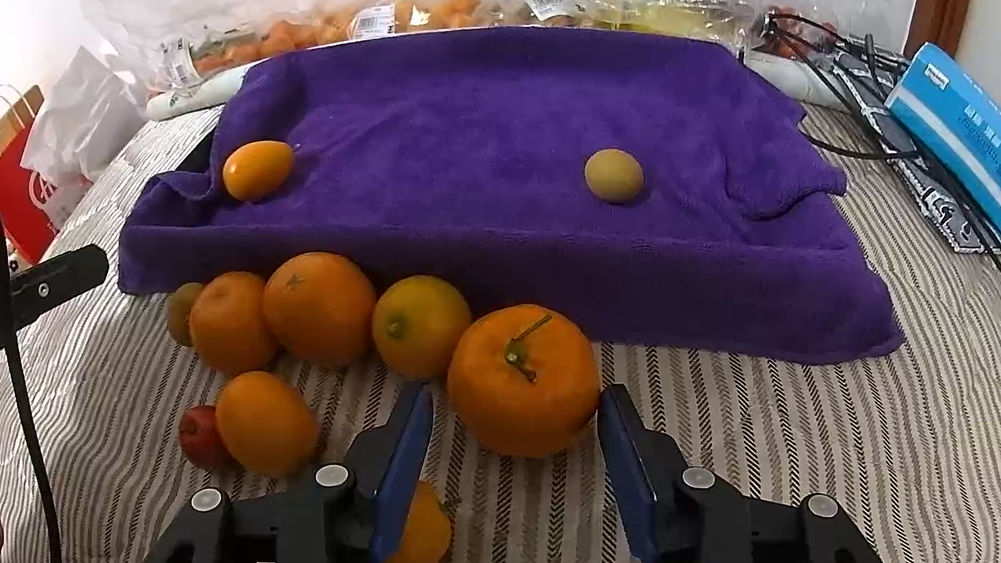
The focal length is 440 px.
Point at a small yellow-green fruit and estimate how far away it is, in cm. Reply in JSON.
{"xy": [613, 174], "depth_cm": 17.8}
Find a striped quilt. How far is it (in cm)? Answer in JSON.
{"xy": [753, 473], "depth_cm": 11.5}
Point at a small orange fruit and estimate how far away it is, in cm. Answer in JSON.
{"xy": [258, 168], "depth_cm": 19.6}
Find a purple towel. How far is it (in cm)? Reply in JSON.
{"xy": [478, 134], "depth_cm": 23.1}
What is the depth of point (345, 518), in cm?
6.8
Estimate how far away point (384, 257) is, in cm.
13.9
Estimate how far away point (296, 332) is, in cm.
12.8
